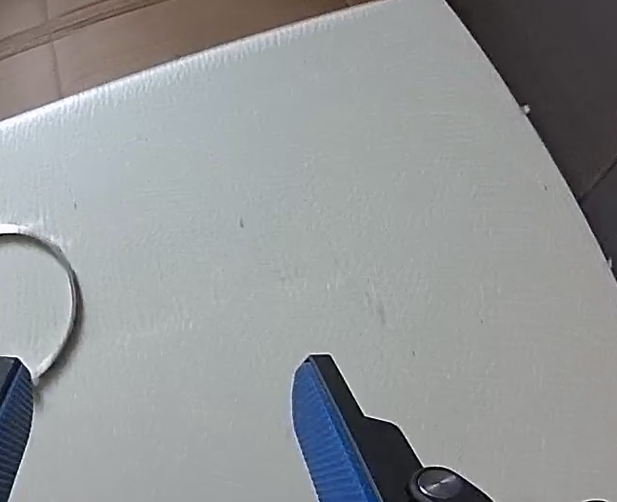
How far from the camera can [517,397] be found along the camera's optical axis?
148 millimetres

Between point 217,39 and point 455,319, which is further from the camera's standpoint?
point 217,39

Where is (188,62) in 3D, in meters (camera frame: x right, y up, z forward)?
(-0.038, 0.063, 0.185)

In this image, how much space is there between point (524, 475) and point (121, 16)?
2.649 ft

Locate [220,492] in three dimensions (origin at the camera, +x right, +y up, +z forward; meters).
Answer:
(-0.020, -0.061, 0.138)

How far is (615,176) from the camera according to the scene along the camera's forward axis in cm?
58.9

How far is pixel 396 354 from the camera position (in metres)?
0.152

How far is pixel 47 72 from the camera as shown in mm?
726

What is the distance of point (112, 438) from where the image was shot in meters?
0.141

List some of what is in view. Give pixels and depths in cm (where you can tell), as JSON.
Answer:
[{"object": "silver bangle", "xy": [3, 306]}, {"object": "white desk", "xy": [341, 234], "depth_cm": 16.4}]

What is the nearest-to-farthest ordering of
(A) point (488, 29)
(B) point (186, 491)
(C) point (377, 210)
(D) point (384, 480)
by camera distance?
(D) point (384, 480), (B) point (186, 491), (C) point (377, 210), (A) point (488, 29)

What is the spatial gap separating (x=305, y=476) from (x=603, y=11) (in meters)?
0.563

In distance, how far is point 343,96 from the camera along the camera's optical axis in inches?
7.11

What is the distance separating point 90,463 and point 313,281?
0.076 metres

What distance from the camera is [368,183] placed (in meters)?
0.170

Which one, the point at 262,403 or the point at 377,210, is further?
the point at 377,210

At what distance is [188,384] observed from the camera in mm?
147

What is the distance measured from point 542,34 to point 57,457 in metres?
0.668
